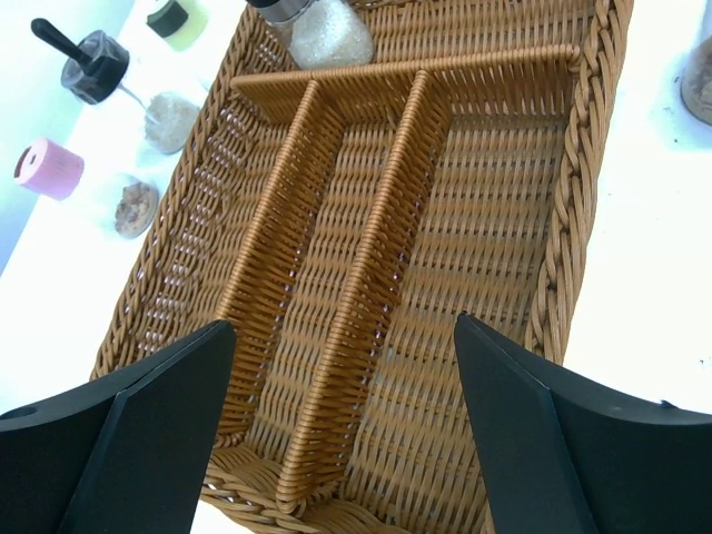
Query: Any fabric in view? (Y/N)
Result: N
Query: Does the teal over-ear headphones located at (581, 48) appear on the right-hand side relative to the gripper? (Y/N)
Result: The camera can't see the teal over-ear headphones from here.
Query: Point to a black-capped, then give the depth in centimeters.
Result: (169, 20), 34.8 centimeters
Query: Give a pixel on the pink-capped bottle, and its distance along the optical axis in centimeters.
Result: (49, 169), 36.4 centimeters
